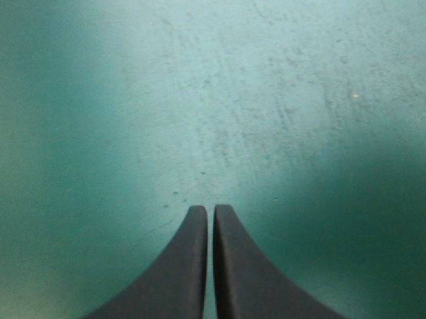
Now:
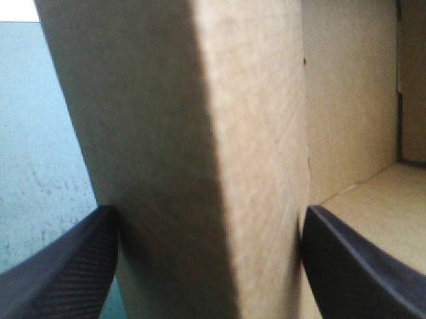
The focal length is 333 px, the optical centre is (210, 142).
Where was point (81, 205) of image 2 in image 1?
[308, 44]
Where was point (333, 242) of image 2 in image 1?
on the gripper
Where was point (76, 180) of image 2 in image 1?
[299, 20]
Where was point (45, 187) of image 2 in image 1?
[272, 26]
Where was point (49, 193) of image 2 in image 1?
[276, 32]
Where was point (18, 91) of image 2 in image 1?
out of view
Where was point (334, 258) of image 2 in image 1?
on the gripper
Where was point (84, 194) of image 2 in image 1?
[309, 34]
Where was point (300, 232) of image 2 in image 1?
on the gripper
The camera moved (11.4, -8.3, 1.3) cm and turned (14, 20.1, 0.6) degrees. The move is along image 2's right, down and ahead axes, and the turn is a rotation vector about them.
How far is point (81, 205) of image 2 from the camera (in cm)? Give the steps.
Same point in image 1: (308, 44)
Lens distortion: small
With the camera's turn undone = (308, 44) rotated by (-14, -20.1, -0.6) degrees = (186, 130)
Disparity in x = 186 - 81 = 105 px
Pixels from centre = 186 - 210 = -24 px
Depth = (focal length * move right - pixels from centre * move ahead) / disparity = (333 * 11.4 - (-24) * 1.3) / 105 = (3796.2 - (-31.2)) / 105 = 3827.4 / 105 = 36.5 cm
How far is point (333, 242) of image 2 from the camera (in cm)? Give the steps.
Same point in image 1: it moves with the camera, so can't triangulate
Depth: about 9.4 cm
